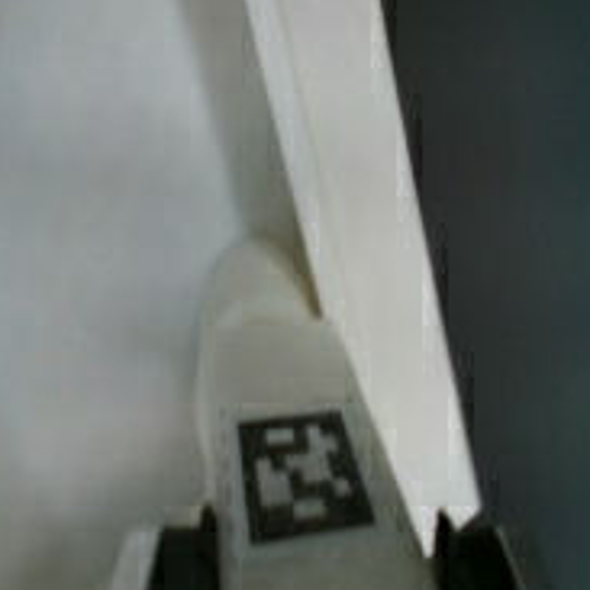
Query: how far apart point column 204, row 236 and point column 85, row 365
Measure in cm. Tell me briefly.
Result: 4.1 centimetres or so.
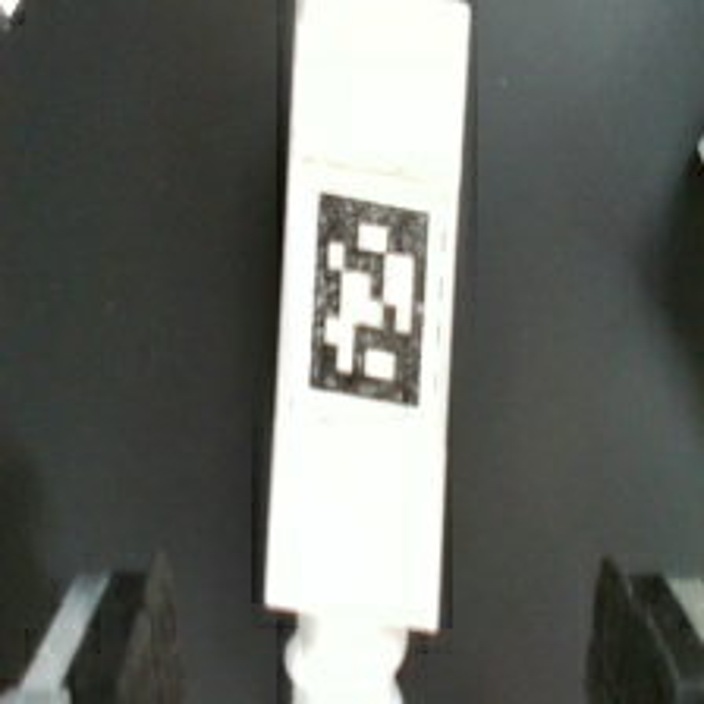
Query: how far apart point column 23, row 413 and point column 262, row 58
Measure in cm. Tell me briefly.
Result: 7.2 centimetres or so.
